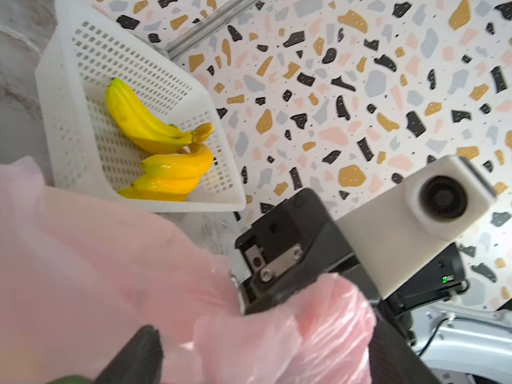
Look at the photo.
1. Please find the distance between the yellow banana located at (175, 166) and the gripper's fingertips. Use centimetres. Leave out the unit.
38.5
